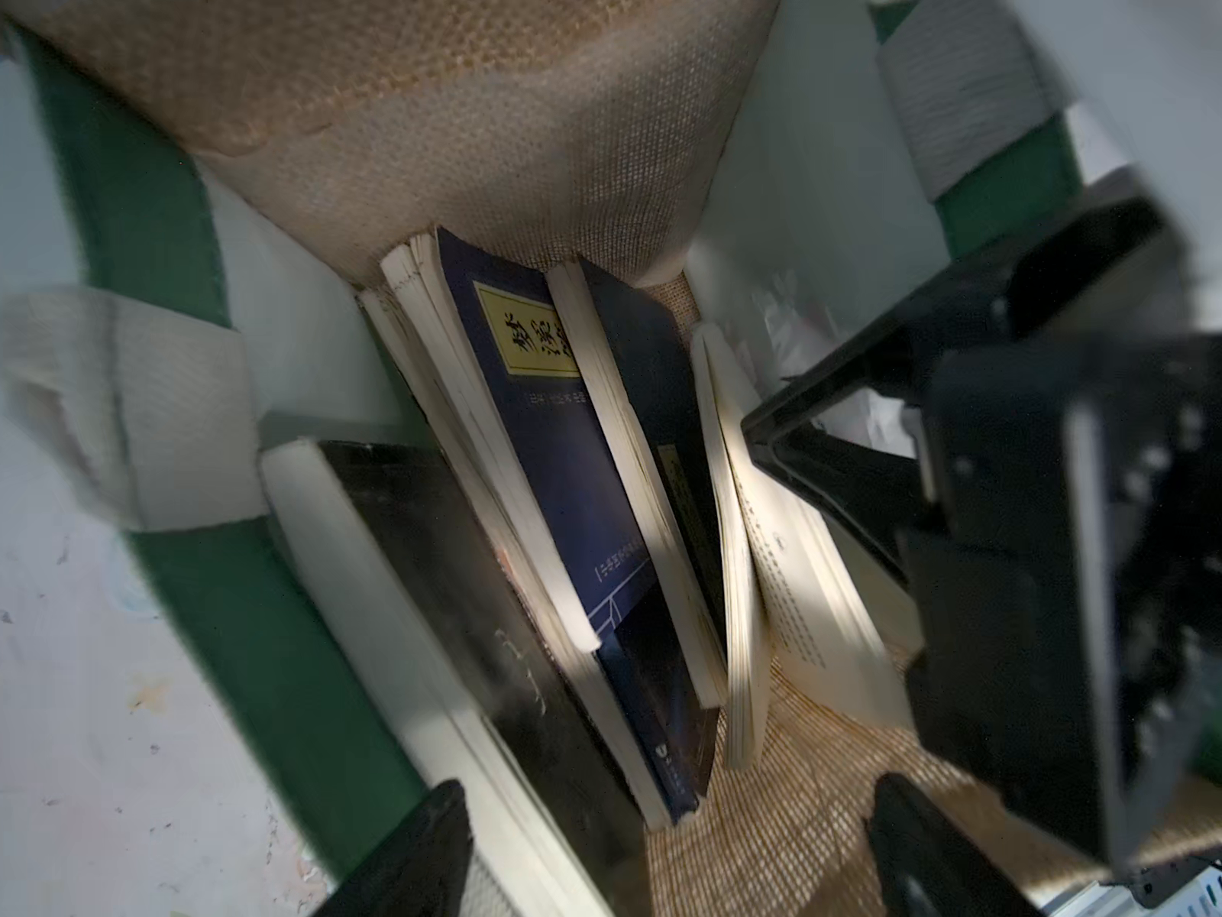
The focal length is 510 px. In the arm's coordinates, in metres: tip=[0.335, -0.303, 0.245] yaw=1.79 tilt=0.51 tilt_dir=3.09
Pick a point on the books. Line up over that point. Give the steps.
Books: at (557, 494)
Spot straight below the gripper: (638, 630)
Error right in the picture ≈ -0.029 m
Error up in the picture ≈ 0.046 m
Picture right, in the arm's axes = (cos(yaw), sin(yaw)) = (cos(1.79), sin(1.79)) = (-0.217, 0.976)
Picture up, in the arm's axes = (-sin(yaw), cos(yaw)) = (-0.976, -0.217)
Move = error right * picture right + error up * picture up = -0.029 * (-0.217, 0.976) + 0.046 * (-0.976, -0.217) = (-0.039, -0.038) m
New position = tip + move = (0.335, -0.303) + (-0.039, -0.038) = (0.296, -0.341) m
Distance to move = sqrt((-0.039)^2 + (-0.038)^2) = 0.054 m
Lined up before the move (within 0.02 m)? 0.054 >= 0.02, so no
